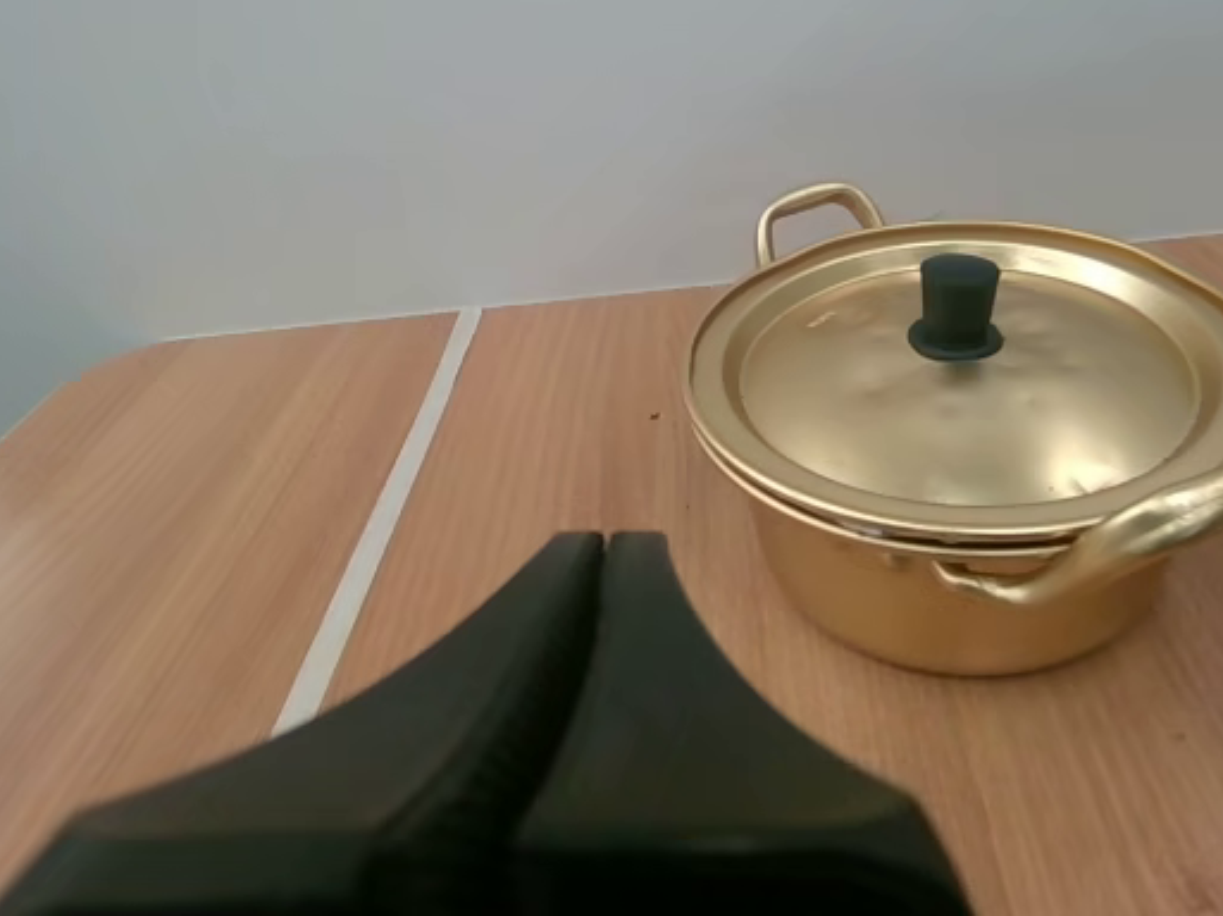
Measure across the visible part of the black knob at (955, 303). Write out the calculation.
Actual span ≈ 3.2 cm
Edges: (955, 254), (955, 361)
Apparent span = 361 − 254 = 107 px
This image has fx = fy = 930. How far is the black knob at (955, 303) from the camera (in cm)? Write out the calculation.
Depth = focal length × actual span / apparent span = 930 × 3.2 / 107 = 27.8 cm
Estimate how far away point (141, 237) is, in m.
0.489
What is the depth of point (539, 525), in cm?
34.8
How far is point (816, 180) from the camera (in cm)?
47.0
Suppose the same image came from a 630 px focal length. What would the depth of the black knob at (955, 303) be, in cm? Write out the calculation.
Depth = focal length × actual span / apparent span = 630 × 3.2 / 107 = 18.8 cm
